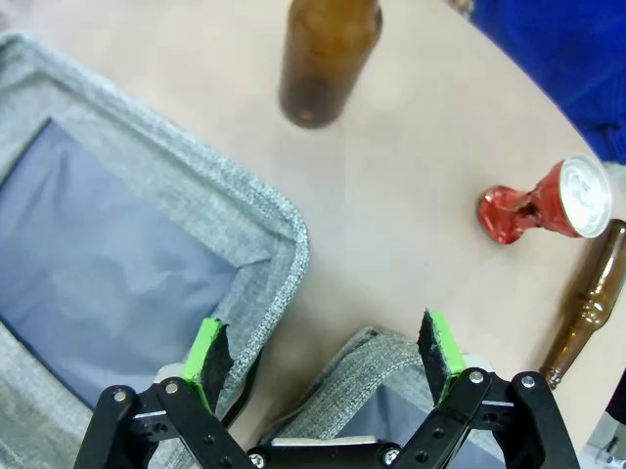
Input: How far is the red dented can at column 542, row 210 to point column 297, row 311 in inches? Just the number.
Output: 7.4
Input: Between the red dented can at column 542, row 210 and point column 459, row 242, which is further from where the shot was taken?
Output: point column 459, row 242
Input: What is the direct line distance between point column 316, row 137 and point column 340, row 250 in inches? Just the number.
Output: 3.6
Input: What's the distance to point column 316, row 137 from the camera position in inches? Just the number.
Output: 10.7
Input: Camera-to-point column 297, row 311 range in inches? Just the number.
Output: 10.2
